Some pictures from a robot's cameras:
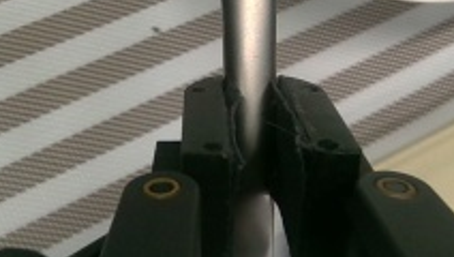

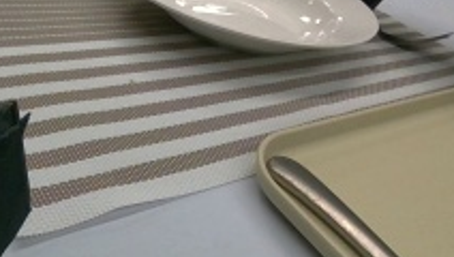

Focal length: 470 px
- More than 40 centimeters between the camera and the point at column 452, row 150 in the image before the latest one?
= nope
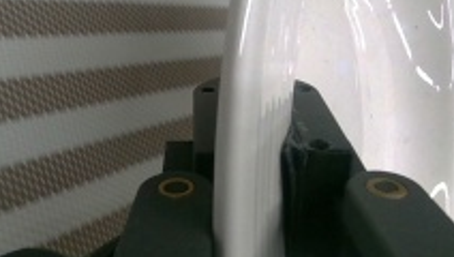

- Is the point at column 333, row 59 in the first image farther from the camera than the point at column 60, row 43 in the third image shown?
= yep
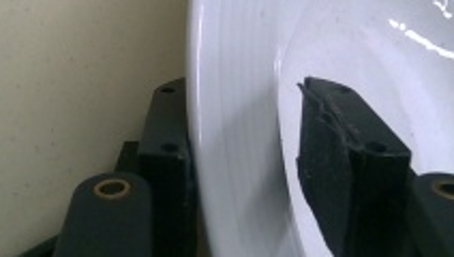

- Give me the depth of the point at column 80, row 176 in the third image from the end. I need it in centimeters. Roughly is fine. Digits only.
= 20
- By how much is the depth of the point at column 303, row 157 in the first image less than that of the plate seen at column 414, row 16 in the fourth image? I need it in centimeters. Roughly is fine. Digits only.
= 11
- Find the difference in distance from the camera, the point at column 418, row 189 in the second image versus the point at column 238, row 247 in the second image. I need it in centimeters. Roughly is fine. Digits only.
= 6
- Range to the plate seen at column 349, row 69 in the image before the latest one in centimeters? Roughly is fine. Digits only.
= 18
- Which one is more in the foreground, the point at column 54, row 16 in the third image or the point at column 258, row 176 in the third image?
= point at column 258, row 176 in the third image
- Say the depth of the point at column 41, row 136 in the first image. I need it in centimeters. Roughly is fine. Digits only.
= 17
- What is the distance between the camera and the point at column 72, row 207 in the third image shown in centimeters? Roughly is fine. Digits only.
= 14
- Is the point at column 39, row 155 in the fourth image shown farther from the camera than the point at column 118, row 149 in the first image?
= nope
